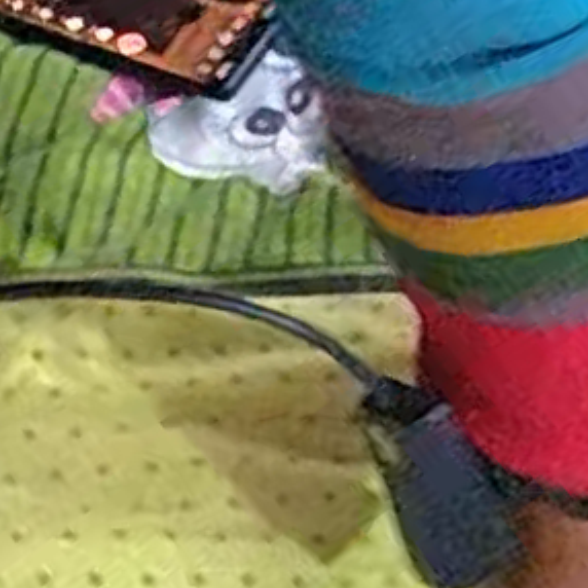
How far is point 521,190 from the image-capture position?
0.317 metres

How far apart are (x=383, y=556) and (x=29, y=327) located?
0.161m

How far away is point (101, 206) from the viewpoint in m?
0.498

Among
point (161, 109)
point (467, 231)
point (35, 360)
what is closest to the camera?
point (467, 231)

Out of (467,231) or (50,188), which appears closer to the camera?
(467,231)

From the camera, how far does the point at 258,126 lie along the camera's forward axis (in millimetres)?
532

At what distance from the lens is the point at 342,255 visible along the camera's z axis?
19.03 inches

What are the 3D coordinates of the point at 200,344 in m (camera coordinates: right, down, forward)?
(-0.036, 0.019, 0.474)

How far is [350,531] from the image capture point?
1.496 ft

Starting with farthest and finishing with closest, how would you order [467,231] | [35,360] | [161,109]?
[161,109]
[35,360]
[467,231]

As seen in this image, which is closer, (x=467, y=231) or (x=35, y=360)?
(x=467, y=231)

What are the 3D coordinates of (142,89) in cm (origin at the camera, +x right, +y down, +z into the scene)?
(-6.5, -8.7, 52.6)

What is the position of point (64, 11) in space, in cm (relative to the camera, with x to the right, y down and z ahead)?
(-10.2, -12.5, 54.4)

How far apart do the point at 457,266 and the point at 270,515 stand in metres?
0.161

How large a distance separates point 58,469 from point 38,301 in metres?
0.068

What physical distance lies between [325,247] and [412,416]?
0.109 meters

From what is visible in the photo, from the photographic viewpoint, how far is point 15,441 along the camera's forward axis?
1.534 ft

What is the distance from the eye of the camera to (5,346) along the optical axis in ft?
1.581

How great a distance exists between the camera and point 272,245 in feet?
1.595

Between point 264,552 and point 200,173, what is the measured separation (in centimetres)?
16.0

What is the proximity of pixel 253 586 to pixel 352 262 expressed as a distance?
0.420ft

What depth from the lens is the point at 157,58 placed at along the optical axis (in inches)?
20.59

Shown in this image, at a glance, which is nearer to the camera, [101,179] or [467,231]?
[467,231]
